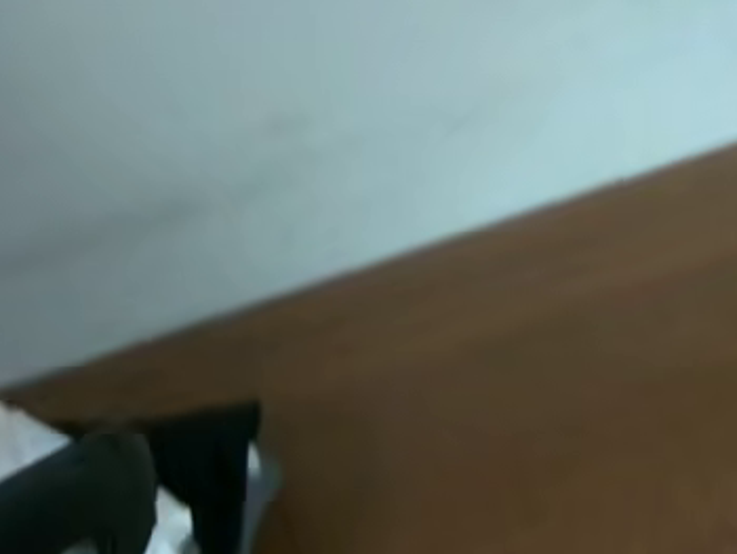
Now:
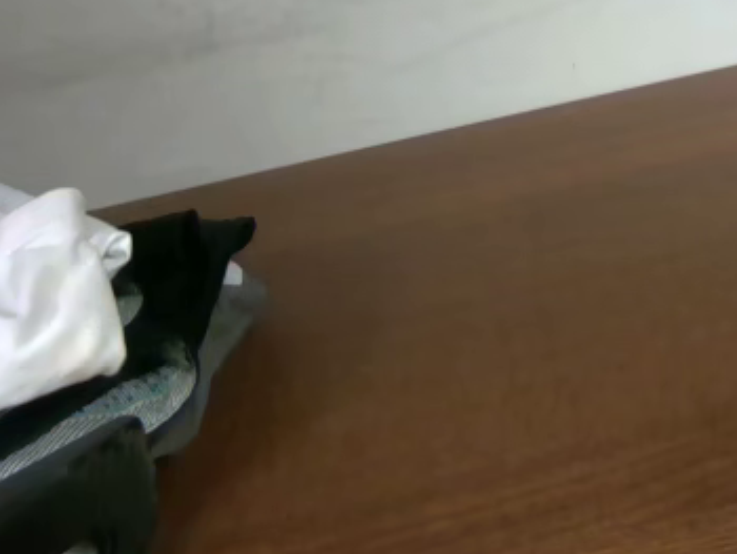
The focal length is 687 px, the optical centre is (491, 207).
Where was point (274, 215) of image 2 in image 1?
[268, 359]
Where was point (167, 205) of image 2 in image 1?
[162, 345]
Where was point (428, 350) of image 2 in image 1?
[429, 515]
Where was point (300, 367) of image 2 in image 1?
[322, 538]
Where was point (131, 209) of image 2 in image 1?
[128, 350]
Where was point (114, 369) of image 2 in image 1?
out of view
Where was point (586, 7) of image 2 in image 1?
[530, 134]
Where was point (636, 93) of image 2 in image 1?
[580, 202]
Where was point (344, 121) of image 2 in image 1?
[318, 251]
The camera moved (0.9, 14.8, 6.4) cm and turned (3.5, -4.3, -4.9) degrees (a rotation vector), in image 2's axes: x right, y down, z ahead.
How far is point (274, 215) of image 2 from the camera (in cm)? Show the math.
In image 1: (268, 359)
Lens distortion: small
Without the rotation = (268, 359) rotated by (-3.5, 4.3, 4.9) degrees = (307, 382)
Disparity in y = 382 - 215 = 167 px
Pixels from centre = 382 - 207 = 175 px
Depth = (focal length * move down - pixels from centre * move ahead) / disparity = (687 * 14.8 - 175 * 6.4) / 167 = (10167.6 - 1120) / 167 = 9047.6 / 167 = 54.2 cm
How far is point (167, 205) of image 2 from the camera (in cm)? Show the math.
In image 1: (162, 345)
Lens distortion: small
Without the rotation = (162, 345) rotated by (-3.5, 4.3, 4.9) degrees = (208, 358)
Disparity in y = 358 - 205 = 153 px
Pixels from centre = 358 - 207 = 151 px
Depth = (focal length * move down - pixels from centre * move ahead) / disparity = (687 * 14.8 - 151 * 6.4) / 153 = (10167.6 - 966.4) / 153 = 9201.2 / 153 = 60.1 cm
